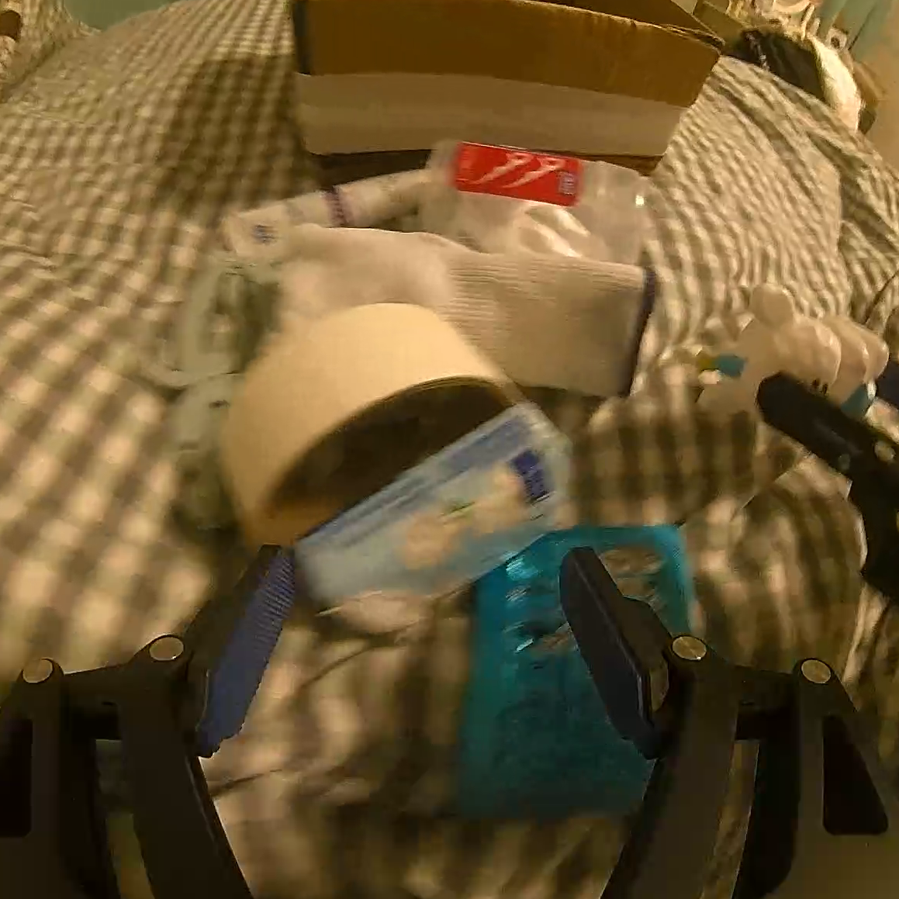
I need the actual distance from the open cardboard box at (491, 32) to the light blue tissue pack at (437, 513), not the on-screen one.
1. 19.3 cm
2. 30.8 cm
1

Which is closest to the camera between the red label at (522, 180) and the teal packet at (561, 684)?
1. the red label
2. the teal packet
2

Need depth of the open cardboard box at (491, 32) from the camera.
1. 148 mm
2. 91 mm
1

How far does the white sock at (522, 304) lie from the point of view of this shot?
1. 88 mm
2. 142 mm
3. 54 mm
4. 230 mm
2

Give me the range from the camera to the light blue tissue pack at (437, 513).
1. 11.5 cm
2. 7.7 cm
1

